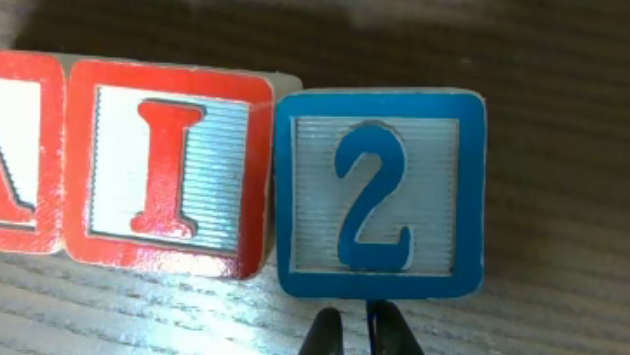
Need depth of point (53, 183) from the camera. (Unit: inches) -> 3.3 inches
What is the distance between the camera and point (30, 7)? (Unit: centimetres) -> 11.2 centimetres
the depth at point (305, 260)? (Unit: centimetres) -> 8.3 centimetres
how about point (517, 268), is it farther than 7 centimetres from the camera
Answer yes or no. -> yes
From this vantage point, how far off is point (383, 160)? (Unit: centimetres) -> 7.9 centimetres
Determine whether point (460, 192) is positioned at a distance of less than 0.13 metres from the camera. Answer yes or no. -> yes
